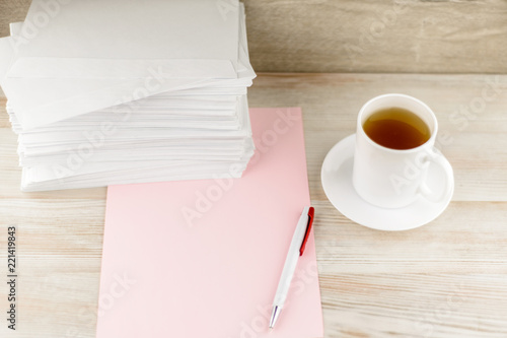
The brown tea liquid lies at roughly 31.2 inches from the camera.
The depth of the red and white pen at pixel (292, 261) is 30.7 inches.
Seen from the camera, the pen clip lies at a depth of 31.3 inches.
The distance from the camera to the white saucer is 32.0 inches.
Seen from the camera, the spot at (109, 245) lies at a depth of 31.3 inches.
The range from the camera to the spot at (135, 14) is 31.9 inches.
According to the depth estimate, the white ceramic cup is 29.8 inches from the camera.
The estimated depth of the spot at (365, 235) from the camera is 31.7 inches.
